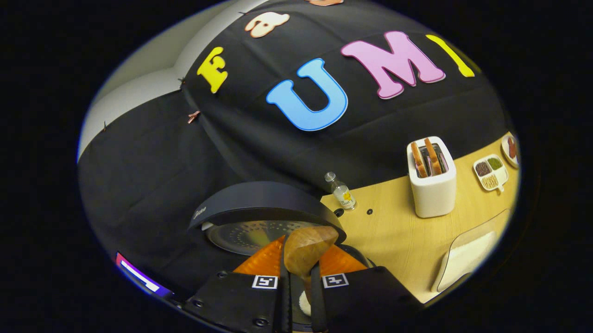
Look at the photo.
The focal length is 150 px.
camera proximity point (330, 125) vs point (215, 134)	point (330, 125)
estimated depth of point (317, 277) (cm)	6.7
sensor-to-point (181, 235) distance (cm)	65.2
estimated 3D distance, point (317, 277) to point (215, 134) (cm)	84.5
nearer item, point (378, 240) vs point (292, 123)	point (378, 240)
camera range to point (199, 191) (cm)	82.4
